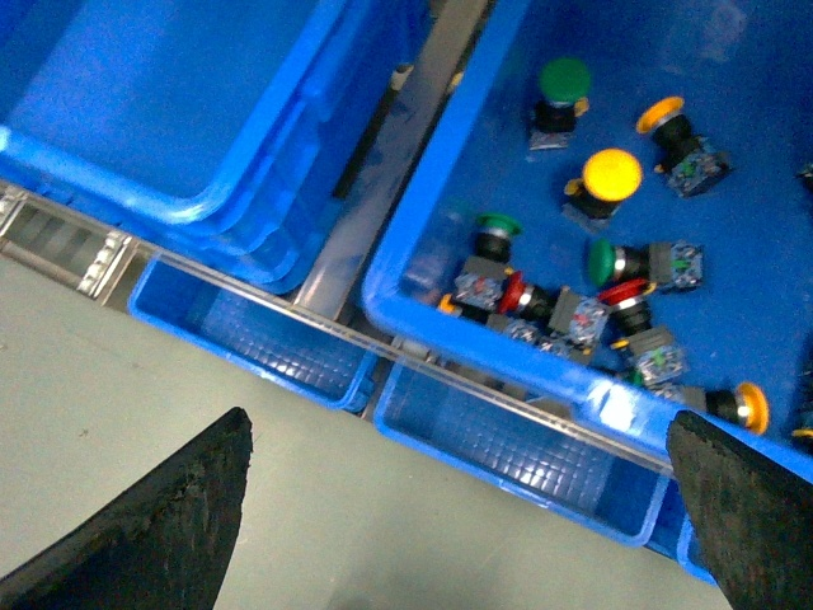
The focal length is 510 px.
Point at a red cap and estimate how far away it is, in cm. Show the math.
Pixel: (630, 289)
Opposite edges: (603, 300), (648, 281)
Span in pixels = √((648 - 603)² + (300 - 281)²) = 49 px
Physical span ≈ 3.5 cm
Distance = focal length · physical span / span in pixels = 510 · 3.5 / 49 = 36.4 cm
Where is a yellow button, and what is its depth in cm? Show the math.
Pixel: (611, 174)
Opposite edges: (583, 175), (642, 175)
Span in pixels = 642 - 583 = 59 px
Physical span ≈ 4.0 cm
Distance = focal length · physical span / span in pixels = 510 · 4.0 / 59 = 34.6 cm
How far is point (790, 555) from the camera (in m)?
0.069
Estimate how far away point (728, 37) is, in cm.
42.5
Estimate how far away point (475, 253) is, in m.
0.385
